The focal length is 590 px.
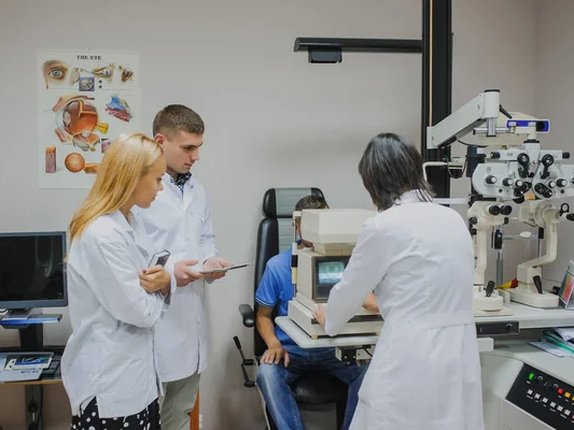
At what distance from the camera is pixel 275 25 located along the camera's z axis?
3130mm

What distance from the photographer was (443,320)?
1649mm

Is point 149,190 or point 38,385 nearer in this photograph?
point 149,190

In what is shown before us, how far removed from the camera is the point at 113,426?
159 cm

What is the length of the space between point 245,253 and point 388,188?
1.54 meters

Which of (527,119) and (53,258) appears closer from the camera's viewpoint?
(527,119)

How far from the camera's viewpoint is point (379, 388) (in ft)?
5.44

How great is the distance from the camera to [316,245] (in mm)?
2026

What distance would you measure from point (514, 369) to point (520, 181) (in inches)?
26.7

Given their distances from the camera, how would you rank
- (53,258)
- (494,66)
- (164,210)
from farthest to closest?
(494,66), (53,258), (164,210)

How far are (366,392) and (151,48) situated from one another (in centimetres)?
212

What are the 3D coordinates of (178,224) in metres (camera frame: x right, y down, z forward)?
(-0.40, 0.03, 2.17)

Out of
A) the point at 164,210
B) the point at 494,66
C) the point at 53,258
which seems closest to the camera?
the point at 164,210

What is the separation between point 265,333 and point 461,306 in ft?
3.39

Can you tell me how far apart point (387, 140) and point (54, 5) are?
2.06 metres

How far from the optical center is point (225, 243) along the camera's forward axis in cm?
314

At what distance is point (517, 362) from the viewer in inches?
82.0

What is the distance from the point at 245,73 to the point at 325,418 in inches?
70.0

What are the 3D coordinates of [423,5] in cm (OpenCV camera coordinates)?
(64, -98, 275)

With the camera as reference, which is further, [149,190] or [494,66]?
[494,66]

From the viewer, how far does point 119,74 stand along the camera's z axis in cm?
299

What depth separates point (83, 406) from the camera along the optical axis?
1.60 m

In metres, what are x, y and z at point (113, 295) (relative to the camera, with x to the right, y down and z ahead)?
(-0.45, 0.21, 1.54)
